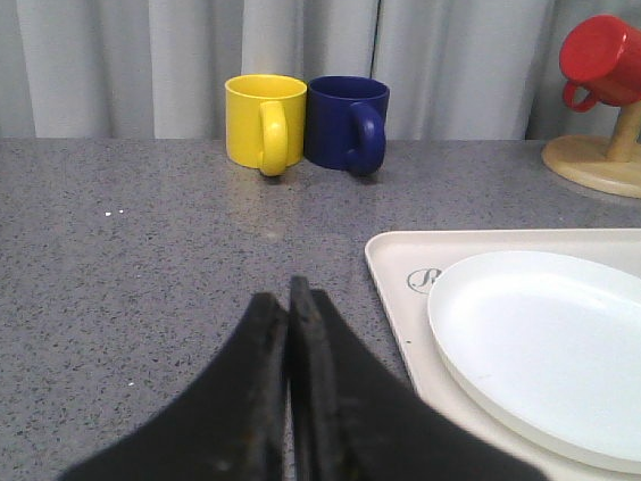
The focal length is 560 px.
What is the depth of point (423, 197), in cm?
55.3
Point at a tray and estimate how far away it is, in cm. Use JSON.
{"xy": [405, 260], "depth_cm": 44.8}
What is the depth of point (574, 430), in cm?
30.5
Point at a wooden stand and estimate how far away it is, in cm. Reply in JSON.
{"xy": [612, 166], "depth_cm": 60.6}
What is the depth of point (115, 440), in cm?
28.6
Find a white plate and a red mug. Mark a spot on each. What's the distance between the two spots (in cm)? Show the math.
White plate: pixel (541, 333), depth: about 37.4 cm
Red mug: pixel (605, 52), depth: about 51.2 cm
Gap across the image: about 25.4 cm
Depth gap = 51.2 - 37.4 = 13.8 cm
Straight-line distance = sqrt(gap across the image^2 + depth gap^2) = sqrt(25.4^2 + 13.8^2) = 28.9 cm
